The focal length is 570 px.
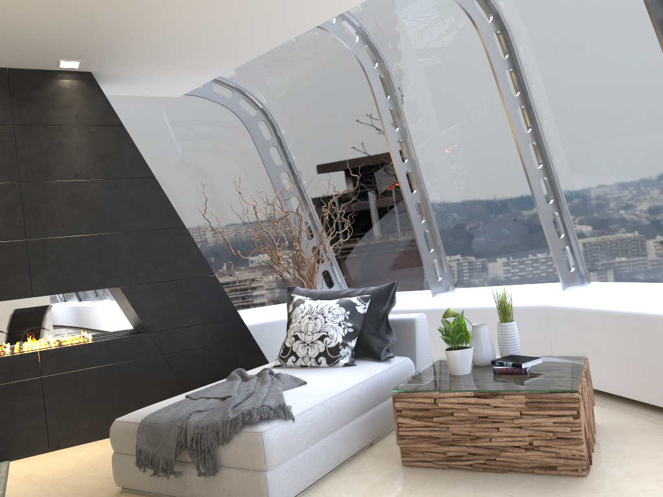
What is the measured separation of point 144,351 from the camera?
464cm

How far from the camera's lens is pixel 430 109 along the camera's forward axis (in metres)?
5.09

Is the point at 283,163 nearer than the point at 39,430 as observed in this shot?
No

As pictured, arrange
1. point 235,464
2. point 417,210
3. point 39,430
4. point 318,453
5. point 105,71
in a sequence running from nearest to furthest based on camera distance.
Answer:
point 235,464 → point 318,453 → point 39,430 → point 105,71 → point 417,210

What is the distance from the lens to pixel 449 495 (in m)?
2.74

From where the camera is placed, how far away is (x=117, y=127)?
4665 millimetres

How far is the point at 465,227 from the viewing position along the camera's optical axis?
530 centimetres

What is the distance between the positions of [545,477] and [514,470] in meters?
0.16

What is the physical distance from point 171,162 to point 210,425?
3.56 metres

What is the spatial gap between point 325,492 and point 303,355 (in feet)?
3.82

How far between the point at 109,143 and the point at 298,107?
2.08 metres

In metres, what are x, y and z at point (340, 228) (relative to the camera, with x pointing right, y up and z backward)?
(0.10, 0.22, -6.27)

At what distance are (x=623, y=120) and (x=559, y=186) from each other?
2.99 feet

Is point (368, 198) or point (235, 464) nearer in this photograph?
point (235, 464)

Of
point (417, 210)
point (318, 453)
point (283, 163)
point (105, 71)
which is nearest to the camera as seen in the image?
point (318, 453)

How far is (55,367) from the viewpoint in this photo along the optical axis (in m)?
4.33

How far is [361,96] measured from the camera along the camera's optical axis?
5487 mm

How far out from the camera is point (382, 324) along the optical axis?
410cm

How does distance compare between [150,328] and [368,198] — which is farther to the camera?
[368,198]

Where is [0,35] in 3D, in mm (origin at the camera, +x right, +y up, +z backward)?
(-2175, 1401, -3772)

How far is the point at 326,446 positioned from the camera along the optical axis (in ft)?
10.2

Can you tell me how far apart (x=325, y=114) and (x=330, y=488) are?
3863 mm

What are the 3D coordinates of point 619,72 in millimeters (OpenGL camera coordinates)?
(1835, 1122, -3652)
